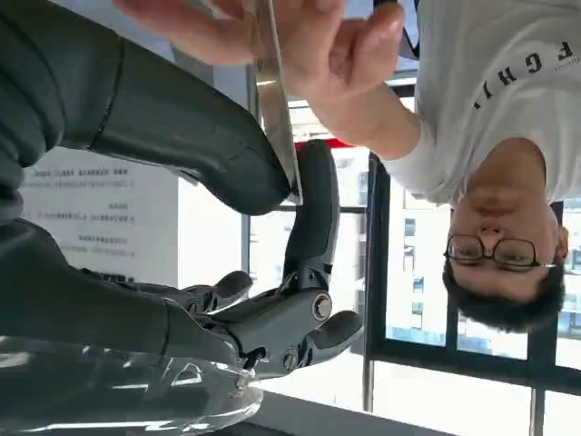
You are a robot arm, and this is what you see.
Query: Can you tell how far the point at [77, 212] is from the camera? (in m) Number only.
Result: 3.56
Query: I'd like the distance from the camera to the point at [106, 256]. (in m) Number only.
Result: 3.42
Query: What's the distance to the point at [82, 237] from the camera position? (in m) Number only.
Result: 3.54
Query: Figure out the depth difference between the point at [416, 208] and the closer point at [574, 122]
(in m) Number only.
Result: 2.87
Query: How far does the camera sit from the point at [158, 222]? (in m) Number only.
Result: 3.21
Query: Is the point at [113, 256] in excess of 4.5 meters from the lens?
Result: no
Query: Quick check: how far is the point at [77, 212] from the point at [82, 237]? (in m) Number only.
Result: 0.24
